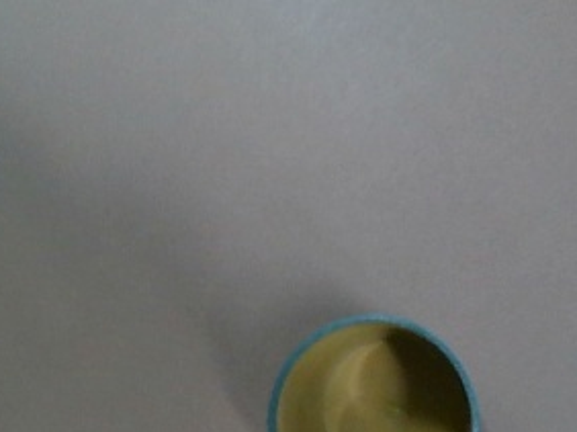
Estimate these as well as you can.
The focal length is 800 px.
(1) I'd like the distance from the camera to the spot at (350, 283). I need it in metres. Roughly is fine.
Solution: Approximately 0.41 metres.
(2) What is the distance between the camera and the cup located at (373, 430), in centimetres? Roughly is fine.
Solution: Approximately 39 centimetres.
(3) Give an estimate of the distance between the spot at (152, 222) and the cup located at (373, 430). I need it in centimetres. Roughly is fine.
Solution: About 16 centimetres, straight-line.
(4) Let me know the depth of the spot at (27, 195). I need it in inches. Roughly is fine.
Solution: 18 inches or so.
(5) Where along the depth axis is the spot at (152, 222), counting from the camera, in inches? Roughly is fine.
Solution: Its depth is about 17 inches.
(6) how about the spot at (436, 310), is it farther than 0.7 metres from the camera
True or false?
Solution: false
